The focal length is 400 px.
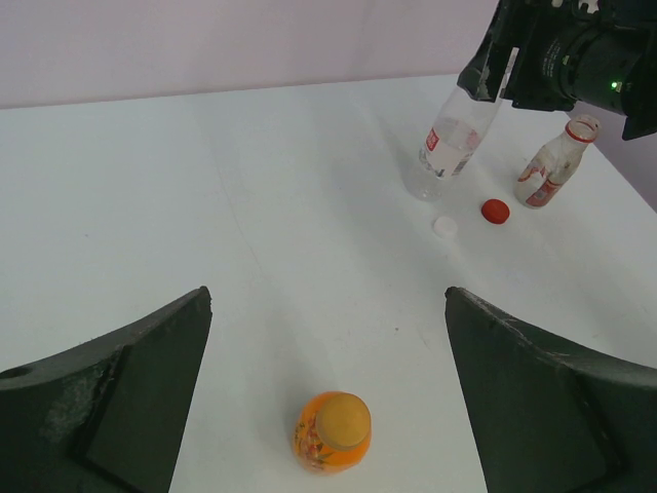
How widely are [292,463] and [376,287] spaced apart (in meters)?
0.218

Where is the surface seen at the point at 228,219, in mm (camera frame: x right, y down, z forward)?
(-134, -39, 520)

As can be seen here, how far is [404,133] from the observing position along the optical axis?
66.9 cm

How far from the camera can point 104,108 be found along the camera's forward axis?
59.1 centimetres

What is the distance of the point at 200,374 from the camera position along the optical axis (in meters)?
0.410

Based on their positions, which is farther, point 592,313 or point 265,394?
point 592,313

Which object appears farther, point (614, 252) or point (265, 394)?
point (614, 252)

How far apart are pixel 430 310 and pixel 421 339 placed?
1.62 inches

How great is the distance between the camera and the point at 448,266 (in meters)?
0.533

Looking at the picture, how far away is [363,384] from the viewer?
43.0cm

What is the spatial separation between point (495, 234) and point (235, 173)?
1.252 ft

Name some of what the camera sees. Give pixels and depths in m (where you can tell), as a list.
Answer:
- red neck ring (576, 137)
- red cap (495, 211): 0.590 m

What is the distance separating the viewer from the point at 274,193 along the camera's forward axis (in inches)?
21.84

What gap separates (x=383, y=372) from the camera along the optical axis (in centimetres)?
44.2

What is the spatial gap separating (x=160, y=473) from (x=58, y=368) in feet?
0.157

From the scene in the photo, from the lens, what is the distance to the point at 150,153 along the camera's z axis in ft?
1.833

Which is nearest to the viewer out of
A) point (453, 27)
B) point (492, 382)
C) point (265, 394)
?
point (492, 382)

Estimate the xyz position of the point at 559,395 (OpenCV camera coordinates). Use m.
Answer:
(0.043, 0.028, 0.075)
